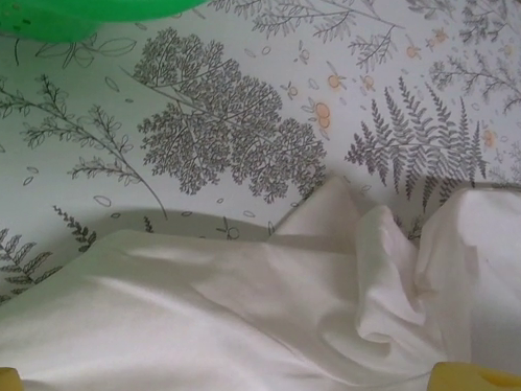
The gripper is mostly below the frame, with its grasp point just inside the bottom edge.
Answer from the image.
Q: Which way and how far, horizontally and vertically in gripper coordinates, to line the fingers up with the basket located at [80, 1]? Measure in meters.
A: You'd move 0.040 m left and 0.081 m up.
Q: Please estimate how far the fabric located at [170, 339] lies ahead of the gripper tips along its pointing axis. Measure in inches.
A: 2.9 in in the pointing direction.
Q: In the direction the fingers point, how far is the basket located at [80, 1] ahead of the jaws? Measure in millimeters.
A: Approximately 58 mm.
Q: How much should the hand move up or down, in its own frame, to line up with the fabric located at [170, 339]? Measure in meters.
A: It's 0.048 m down.
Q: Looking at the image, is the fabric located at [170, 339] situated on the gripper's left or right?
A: Left for the fabric located at [170, 339].
